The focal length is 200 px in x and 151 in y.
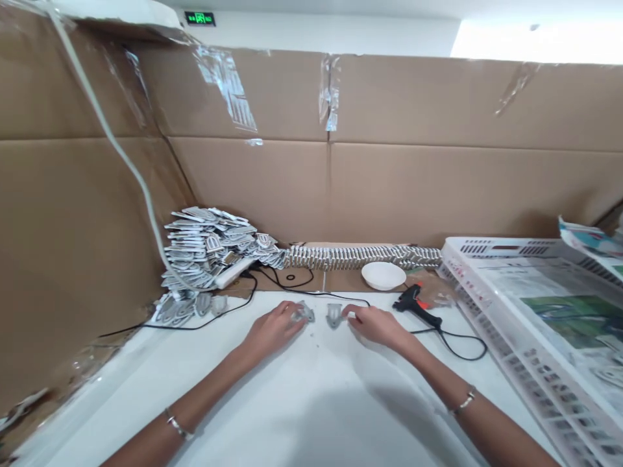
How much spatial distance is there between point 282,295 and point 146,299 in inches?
11.40

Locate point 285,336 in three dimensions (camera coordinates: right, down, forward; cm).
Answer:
(-4.6, 25.0, 38.2)

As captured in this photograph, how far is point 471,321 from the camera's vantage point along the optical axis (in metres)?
0.420

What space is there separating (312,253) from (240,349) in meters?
0.327

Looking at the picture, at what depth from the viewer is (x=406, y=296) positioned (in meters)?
0.485

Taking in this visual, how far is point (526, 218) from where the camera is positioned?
53.9 centimetres

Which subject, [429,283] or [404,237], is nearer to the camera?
[429,283]

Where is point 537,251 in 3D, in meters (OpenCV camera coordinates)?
(0.696, 0.073, 0.547)

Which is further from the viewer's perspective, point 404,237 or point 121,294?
point 404,237

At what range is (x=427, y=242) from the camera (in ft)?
2.060

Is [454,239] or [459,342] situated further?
[454,239]

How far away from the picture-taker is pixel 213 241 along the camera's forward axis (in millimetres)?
540

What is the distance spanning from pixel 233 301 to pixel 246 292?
0.040m

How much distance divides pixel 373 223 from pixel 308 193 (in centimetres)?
22.0

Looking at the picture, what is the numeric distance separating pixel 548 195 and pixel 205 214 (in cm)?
90.9

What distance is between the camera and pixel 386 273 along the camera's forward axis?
21.30 inches

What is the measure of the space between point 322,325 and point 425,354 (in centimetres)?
22.7

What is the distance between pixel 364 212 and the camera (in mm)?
564

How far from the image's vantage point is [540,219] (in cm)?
53.7

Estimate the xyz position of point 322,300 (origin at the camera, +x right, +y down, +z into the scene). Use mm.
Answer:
(30, 227, 523)

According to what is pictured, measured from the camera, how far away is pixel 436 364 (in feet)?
0.897
